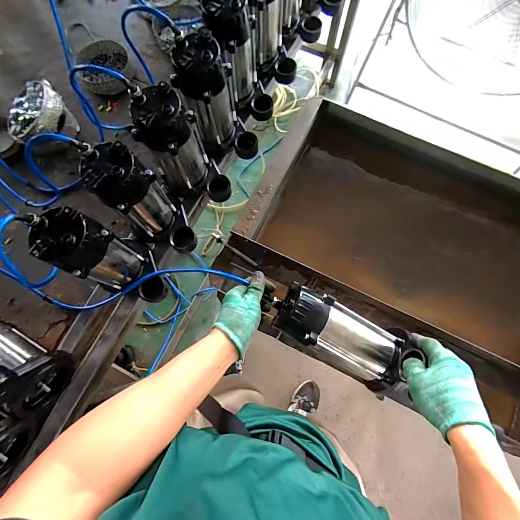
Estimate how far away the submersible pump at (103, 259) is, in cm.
55.1
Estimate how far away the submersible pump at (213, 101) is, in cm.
62.3
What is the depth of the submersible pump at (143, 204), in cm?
57.1
